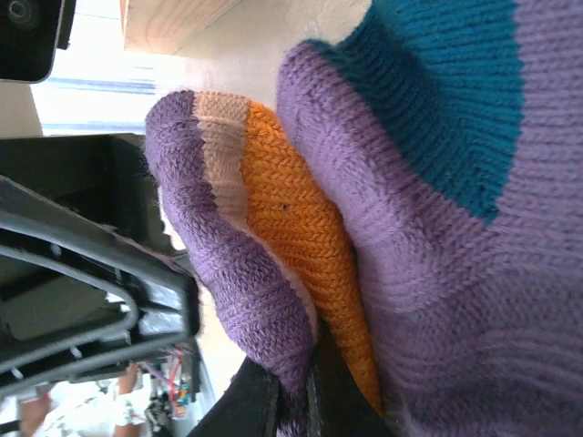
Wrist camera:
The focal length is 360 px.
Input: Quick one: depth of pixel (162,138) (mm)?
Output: 72 millimeters
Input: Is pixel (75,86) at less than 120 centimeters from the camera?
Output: yes
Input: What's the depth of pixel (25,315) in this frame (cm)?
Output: 8.8 centimeters
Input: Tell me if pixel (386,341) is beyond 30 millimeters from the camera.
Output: yes
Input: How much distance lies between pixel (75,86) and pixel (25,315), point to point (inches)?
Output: 25.2 inches
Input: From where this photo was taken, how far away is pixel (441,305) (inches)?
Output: 2.8 inches
